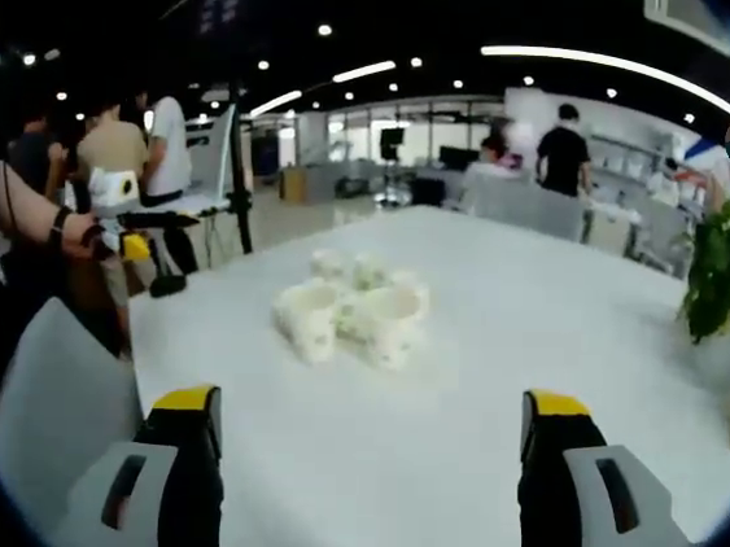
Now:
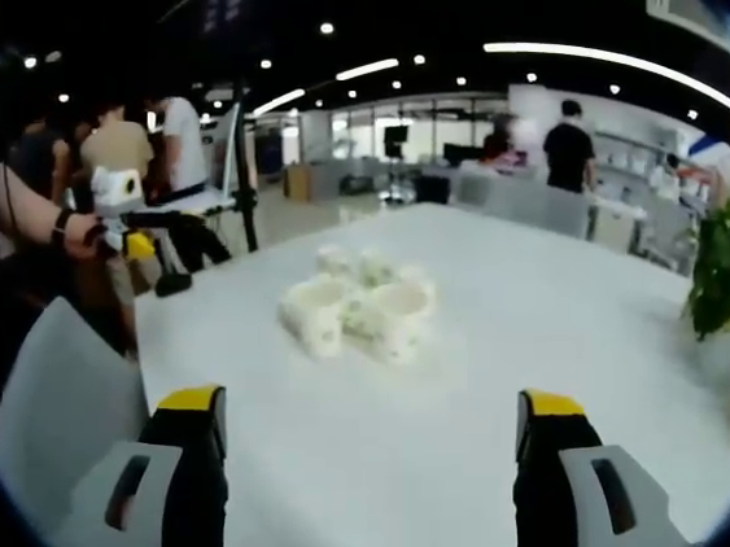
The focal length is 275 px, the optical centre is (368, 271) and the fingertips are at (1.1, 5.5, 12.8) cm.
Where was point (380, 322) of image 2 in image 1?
[372, 326]
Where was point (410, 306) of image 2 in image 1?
[403, 310]
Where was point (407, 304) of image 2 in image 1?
[400, 308]
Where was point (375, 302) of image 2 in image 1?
[368, 306]
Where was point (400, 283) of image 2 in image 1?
[392, 286]
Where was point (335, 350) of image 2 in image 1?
[327, 354]
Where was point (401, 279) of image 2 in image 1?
[393, 283]
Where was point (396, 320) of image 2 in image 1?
[388, 324]
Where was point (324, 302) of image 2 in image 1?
[317, 306]
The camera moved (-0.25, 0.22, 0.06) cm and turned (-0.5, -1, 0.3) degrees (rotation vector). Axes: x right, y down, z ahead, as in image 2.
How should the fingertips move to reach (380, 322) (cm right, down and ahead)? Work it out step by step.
Same point in image 1: (372, 326)
Lens distortion: small
Without the rotation = (372, 326) rotated by (0.5, 1, -0.3) degrees = (377, 323)
Disparity in x = 377 - 380 = -3 px, too small to triangulate
Depth by eye ≈ 29.6 cm
Right of the camera = (x - centre x) × depth / focal length = (380 - 368) × 29.6 / 275 = 1.3 cm
Down from the camera = (y - centre y) × depth / focal length = (322 - 271) × 29.6 / 275 = 5.5 cm
From the fingertips = (right, down, depth) - fingertips = (1.3, 5.5, 29.6) - (1.1, 5.5, 12.8) = (0.2, 0.0, 16.8) cm
Between the fingers? no
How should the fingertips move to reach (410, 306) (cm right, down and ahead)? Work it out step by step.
Same point in image 1: (403, 310)
Lens distortion: small
Without the rotation = (403, 310) rotated by (0.5, 1, -0.3) degrees = (408, 307)
Disparity in x = 408 - 410 = -2 px, too small to triangulate
Depth by eye ≈ 33.3 cm
Right of the camera = (x - centre x) × depth / focal length = (410 - 368) × 33.3 / 275 = 5.1 cm
Down from the camera = (y - centre y) × depth / focal length = (306 - 271) × 33.3 / 275 = 4.2 cm
From the fingertips = (right, down, depth) - fingertips = (5.1, 4.2, 33.3) - (1.1, 5.5, 12.8) = (4.0, -1.3, 20.5) cm
Between the fingers? no
